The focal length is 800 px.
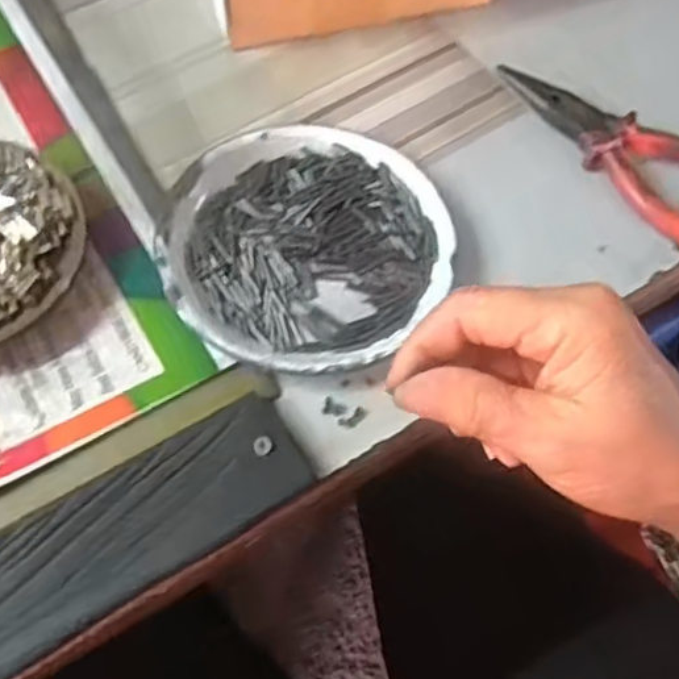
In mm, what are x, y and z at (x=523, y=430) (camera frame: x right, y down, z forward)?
(61, 30, 264)

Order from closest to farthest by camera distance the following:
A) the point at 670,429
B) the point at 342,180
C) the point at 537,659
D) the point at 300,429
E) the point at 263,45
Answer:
the point at 670,429 → the point at 300,429 → the point at 342,180 → the point at 263,45 → the point at 537,659

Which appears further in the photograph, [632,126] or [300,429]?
[632,126]

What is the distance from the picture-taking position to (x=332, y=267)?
375 millimetres

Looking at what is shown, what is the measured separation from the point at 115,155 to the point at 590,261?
24.2cm

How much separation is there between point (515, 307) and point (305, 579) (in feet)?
2.417

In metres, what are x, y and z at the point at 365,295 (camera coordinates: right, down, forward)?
(0.012, -0.020, 0.370)

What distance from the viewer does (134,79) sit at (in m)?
0.432

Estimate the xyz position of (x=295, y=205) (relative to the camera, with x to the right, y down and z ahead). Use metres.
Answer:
(-0.021, -0.064, 0.386)

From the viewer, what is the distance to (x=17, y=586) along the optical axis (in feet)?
0.971

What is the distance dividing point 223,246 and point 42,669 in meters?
0.194

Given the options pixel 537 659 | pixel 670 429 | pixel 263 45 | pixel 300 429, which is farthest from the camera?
pixel 537 659

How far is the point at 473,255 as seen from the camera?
0.385 meters

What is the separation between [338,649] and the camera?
918 millimetres

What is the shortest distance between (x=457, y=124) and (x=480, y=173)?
0.033 meters

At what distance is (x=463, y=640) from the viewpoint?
20.93 inches

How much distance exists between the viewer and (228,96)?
0.430 m

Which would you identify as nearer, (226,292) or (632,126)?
(226,292)

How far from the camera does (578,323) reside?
0.836 ft

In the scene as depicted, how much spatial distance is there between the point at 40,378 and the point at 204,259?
0.298ft

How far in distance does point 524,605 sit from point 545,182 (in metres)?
0.287

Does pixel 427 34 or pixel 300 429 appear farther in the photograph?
pixel 427 34

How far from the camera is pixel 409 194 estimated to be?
0.394 meters
